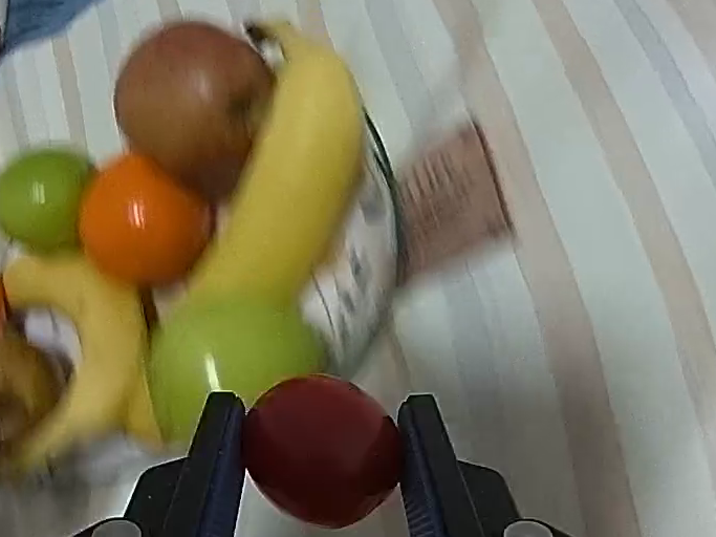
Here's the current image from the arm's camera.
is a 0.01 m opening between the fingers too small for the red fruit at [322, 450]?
yes
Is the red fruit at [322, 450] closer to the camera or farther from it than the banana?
closer
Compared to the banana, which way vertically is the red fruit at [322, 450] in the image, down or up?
down
